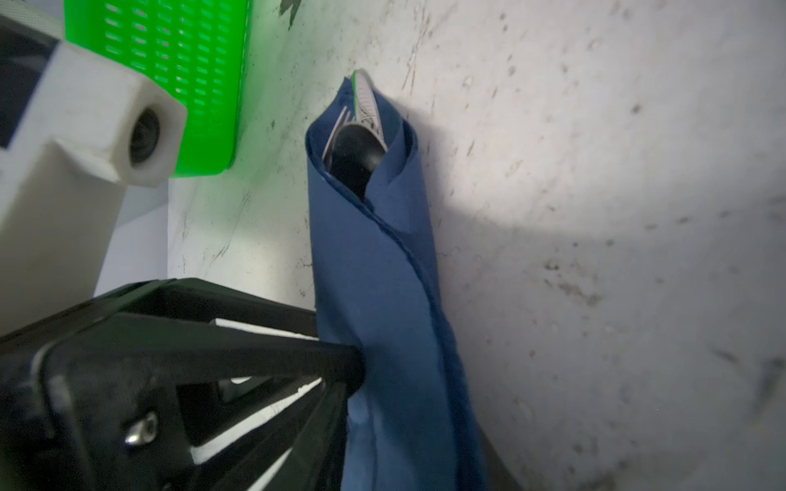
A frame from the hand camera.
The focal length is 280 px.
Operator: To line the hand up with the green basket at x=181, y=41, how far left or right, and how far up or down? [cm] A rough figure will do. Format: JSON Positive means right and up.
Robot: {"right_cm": -14, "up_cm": 12}
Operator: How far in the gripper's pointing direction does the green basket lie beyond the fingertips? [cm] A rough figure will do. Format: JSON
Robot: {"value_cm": 17}
